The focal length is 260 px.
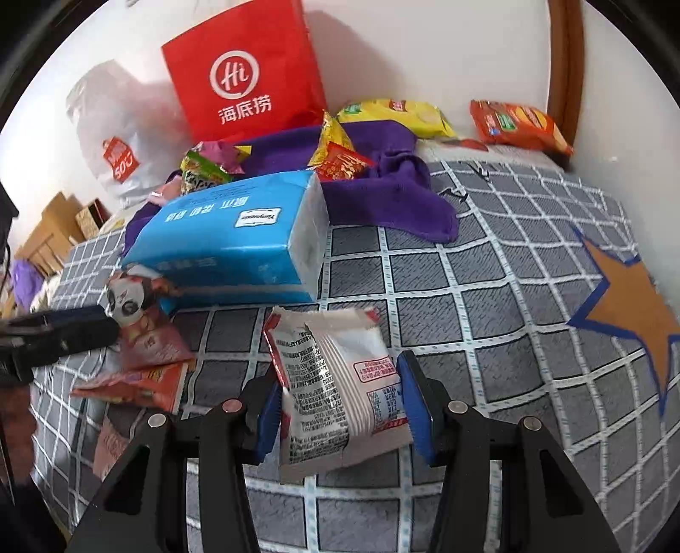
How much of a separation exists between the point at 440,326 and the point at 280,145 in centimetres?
34.7

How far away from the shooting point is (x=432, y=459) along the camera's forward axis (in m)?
0.06

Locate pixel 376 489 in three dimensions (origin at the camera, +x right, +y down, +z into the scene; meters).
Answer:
(0.014, 0.088, 0.091)

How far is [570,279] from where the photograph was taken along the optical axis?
145 mm

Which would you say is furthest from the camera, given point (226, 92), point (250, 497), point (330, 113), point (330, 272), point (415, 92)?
point (330, 113)

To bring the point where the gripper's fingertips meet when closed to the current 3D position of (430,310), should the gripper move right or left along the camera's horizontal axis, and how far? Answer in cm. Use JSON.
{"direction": "right", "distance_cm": 5.0}

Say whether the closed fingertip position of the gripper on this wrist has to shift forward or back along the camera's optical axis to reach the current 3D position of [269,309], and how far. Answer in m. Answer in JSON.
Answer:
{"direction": "forward", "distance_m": 0.040}

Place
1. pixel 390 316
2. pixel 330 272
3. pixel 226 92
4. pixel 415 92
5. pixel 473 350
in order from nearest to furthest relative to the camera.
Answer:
pixel 473 350
pixel 390 316
pixel 330 272
pixel 226 92
pixel 415 92

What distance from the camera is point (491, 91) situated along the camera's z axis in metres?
0.33

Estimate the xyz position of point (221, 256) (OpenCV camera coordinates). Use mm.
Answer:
(-70, -19, 135)

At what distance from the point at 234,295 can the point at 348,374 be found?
10.1 centimetres

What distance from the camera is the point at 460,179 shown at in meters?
0.24

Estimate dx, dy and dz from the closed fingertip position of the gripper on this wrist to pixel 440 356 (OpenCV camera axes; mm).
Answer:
(51, 0, 5)

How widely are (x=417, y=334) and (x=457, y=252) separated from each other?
3.01 inches

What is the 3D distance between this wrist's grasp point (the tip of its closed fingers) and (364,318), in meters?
0.02

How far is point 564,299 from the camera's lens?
13.6 centimetres

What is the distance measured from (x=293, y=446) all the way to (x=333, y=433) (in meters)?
0.02

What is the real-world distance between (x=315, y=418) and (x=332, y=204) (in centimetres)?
16.3

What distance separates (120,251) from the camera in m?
0.27

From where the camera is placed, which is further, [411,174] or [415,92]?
[415,92]

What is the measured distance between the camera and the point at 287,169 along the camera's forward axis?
305 mm

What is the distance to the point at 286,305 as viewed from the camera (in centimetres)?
16.9

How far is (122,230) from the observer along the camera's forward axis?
0.30 meters

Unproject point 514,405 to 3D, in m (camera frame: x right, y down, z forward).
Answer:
(0.087, 0.059, 0.105)

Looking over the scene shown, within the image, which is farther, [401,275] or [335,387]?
[401,275]

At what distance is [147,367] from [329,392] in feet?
0.42
